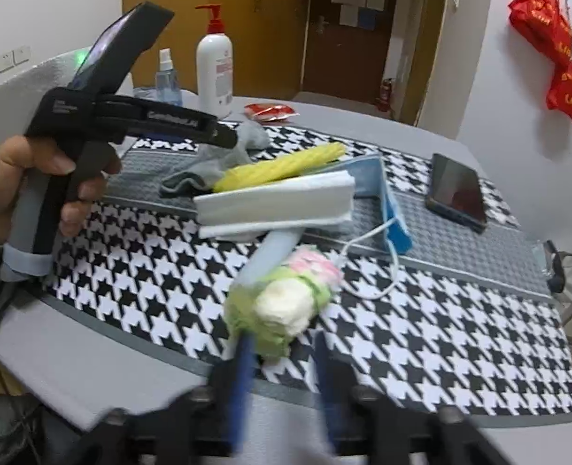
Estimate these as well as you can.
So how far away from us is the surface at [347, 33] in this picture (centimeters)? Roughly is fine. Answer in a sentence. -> From the lens, the surface at [347, 33] is about 299 cm away.
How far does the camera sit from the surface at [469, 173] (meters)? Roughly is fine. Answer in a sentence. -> The z-distance from the camera to the surface at [469, 173] is 0.35 m.
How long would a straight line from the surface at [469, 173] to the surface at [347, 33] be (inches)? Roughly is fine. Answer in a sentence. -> The surface at [469, 173] and the surface at [347, 33] sit about 144 in from each other.
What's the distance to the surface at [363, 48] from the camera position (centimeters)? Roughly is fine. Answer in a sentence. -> From the viewpoint of this photo, the surface at [363, 48] is 306 cm away.
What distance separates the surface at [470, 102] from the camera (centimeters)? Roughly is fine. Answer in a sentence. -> The camera is separated from the surface at [470, 102] by 100 cm.
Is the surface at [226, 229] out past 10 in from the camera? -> no
